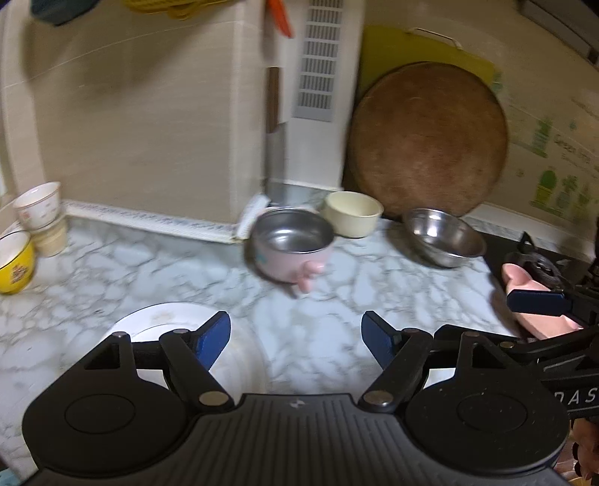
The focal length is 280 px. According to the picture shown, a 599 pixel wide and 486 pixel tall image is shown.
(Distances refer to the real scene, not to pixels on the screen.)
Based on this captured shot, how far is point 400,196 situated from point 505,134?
0.299 m

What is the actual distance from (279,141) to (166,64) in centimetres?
26.6

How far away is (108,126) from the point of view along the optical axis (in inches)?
13.37

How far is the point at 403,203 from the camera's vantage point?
59.2 cm

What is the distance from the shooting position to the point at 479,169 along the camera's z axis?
0.515 m

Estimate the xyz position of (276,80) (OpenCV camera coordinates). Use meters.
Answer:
(-0.031, -0.277, 0.404)

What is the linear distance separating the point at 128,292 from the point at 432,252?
517 mm

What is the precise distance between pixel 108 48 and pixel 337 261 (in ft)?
1.709

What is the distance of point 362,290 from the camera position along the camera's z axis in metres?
0.426

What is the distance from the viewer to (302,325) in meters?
0.360

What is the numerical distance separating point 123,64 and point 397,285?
55.2cm

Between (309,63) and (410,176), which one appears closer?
(309,63)

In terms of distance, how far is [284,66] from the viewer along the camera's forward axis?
468 millimetres

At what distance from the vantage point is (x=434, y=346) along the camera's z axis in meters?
0.091

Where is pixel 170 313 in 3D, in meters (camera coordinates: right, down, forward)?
(-0.153, 0.081, 0.313)

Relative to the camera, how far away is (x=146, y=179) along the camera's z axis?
38.6cm

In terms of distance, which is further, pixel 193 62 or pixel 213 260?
pixel 213 260

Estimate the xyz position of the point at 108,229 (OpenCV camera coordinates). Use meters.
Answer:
(-0.347, -0.035, 0.440)

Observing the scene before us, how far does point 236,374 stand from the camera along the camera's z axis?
268 millimetres

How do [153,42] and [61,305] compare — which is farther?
[61,305]

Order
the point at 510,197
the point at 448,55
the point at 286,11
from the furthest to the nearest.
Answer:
1. the point at 510,197
2. the point at 448,55
3. the point at 286,11

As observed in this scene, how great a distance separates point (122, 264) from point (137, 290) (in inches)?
3.25

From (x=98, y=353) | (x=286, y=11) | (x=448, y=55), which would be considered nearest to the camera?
(x=98, y=353)
